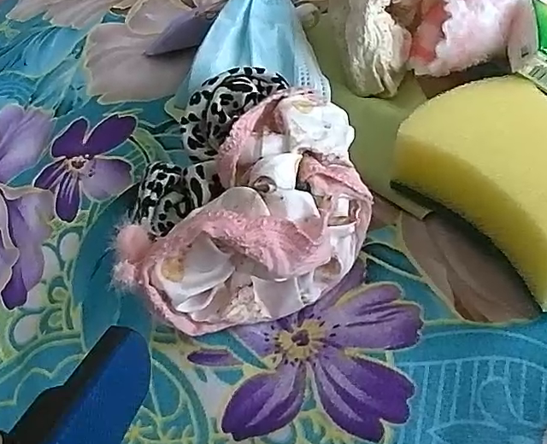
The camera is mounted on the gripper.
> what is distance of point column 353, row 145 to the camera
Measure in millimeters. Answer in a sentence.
From the lens, point column 353, row 145 is about 226 mm away.
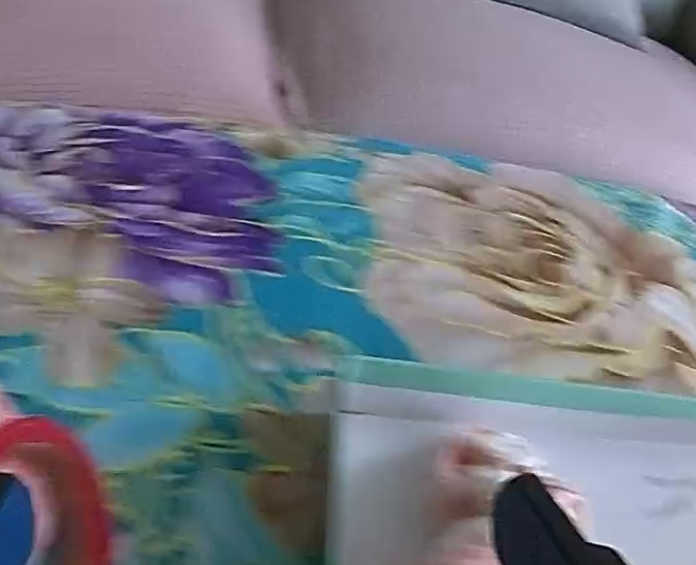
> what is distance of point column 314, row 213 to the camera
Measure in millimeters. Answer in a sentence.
From the lens, point column 314, row 213 is about 316 mm away.
